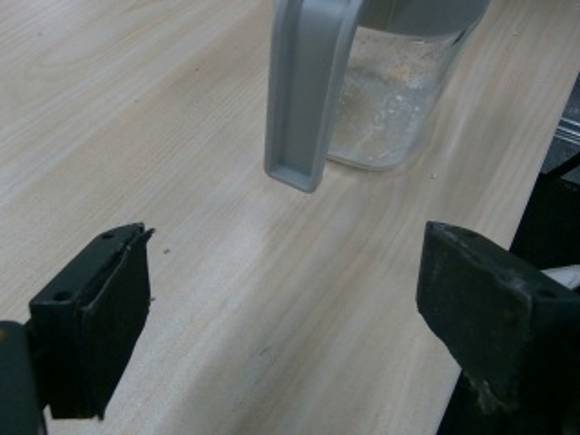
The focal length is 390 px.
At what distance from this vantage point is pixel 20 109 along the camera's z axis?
0.198 m

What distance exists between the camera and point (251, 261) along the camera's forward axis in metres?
0.159

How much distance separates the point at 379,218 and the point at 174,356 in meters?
0.100

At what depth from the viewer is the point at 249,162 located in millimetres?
188

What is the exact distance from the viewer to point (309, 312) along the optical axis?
149 millimetres

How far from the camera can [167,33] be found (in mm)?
242

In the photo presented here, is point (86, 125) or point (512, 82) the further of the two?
point (512, 82)

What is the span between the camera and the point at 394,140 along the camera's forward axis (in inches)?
6.87

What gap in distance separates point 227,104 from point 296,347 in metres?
0.131

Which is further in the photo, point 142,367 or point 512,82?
point 512,82

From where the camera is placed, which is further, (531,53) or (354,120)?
(531,53)

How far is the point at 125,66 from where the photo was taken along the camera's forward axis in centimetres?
22.2

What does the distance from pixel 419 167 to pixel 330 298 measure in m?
0.081

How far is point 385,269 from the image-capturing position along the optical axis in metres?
0.161

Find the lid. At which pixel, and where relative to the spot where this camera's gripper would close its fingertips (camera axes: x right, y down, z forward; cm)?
[309, 89], offset (0.7, -4.7, 0.8)

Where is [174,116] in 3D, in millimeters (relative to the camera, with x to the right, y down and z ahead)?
(-61, -53, 201)

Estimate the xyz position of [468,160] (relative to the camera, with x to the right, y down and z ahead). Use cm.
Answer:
(8.5, -2.7, 19.6)

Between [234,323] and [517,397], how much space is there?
0.314ft
